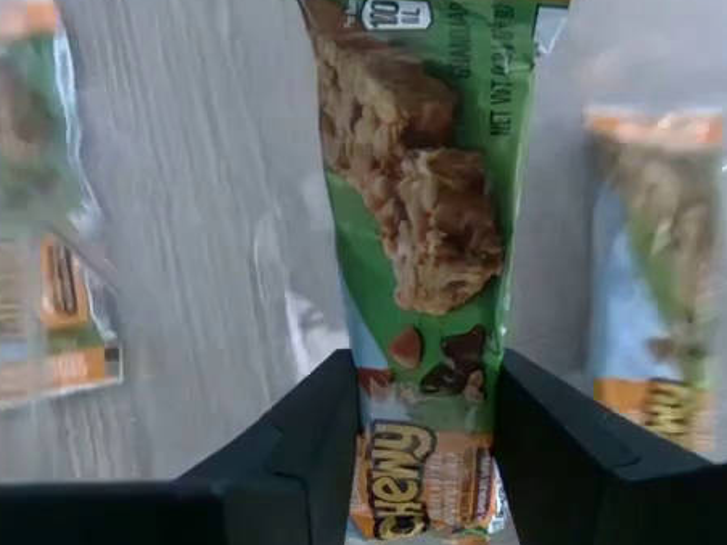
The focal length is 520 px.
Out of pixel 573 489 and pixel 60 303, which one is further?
pixel 60 303

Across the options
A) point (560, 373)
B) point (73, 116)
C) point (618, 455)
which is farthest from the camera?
point (73, 116)

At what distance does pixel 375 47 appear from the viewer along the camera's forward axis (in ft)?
0.247

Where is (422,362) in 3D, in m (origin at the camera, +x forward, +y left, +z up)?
(0.087, -0.010, -0.015)

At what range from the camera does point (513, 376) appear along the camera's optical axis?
8.6cm

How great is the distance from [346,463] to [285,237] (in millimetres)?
102

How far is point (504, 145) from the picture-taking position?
0.077 meters

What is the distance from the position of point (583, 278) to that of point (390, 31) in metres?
0.120

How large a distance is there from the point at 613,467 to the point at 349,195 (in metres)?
0.052

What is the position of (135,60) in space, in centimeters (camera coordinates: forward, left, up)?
(19.0, 8.2, 7.7)

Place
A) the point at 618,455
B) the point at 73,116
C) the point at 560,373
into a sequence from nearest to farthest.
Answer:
the point at 618,455
the point at 560,373
the point at 73,116

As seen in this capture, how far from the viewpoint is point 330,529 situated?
2.97 inches

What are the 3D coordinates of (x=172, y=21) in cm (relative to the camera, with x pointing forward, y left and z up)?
(19.2, 7.0, 9.2)

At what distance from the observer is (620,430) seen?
67 millimetres

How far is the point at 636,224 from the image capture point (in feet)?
0.488

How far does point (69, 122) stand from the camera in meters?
0.187

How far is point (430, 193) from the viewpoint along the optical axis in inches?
3.09

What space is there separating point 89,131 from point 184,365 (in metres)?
0.091

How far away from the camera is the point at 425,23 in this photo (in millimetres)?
73

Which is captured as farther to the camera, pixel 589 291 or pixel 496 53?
pixel 589 291

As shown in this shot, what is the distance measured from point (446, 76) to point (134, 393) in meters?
0.145
